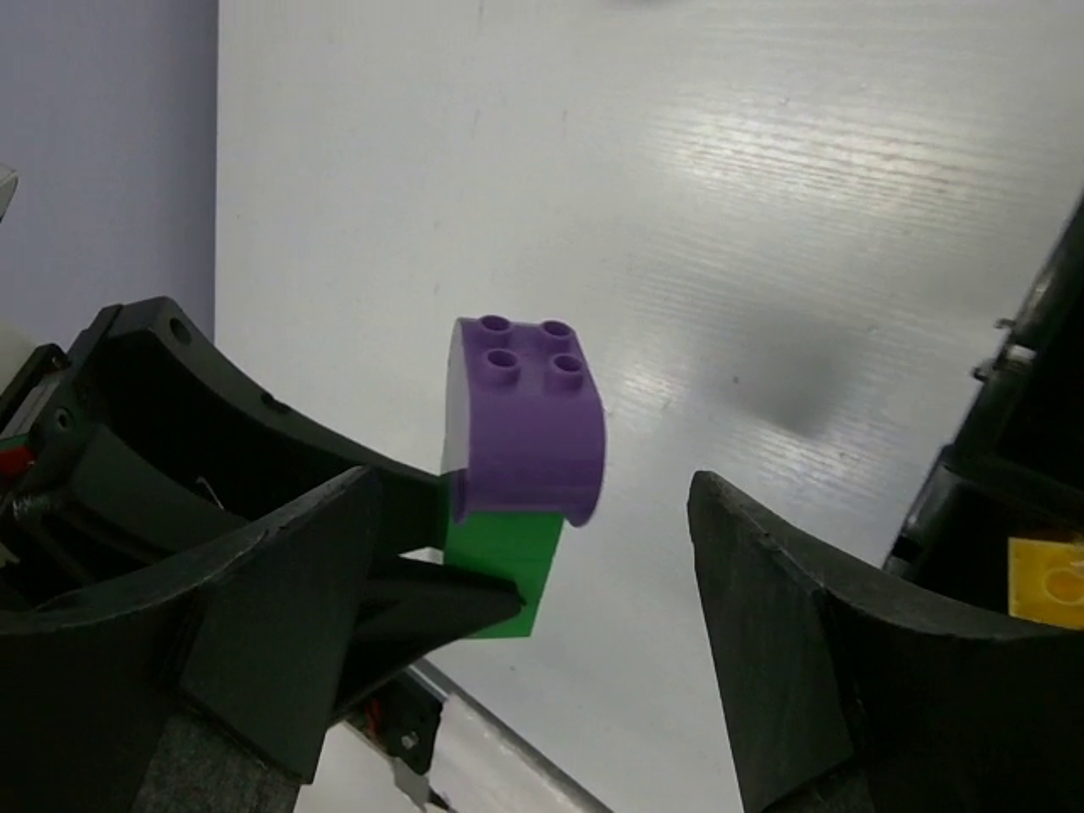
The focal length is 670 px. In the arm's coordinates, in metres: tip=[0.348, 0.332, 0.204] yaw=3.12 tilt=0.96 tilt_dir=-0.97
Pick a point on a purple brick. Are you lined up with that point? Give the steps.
Purple brick: at (525, 432)
Going straight down, the gripper lands at: (548, 479)
Offset right in the image: about -0.004 m
Offset up in the image: about 0.011 m
Image right, in the arm's axes = (cos(yaw), sin(yaw)) = (cos(3.12), sin(3.12)) = (-1.000, 0.022)
Image up, in the arm's axes = (-sin(yaw), cos(yaw)) = (-0.022, -1.000)
Move = offset right * image right + offset up * image up = -0.004 * (-1.000, 0.022) + 0.011 * (-0.022, -1.000) = (0.004, -0.011) m
Target = tip + move = (0.348, 0.332) + (0.004, -0.011) = (0.352, 0.321) m
Length of the move = sqrt(0.004^2 + (-0.011)^2) = 0.012 m
Lined up (within 0.02 m)? 0.012 < 0.02, so yes
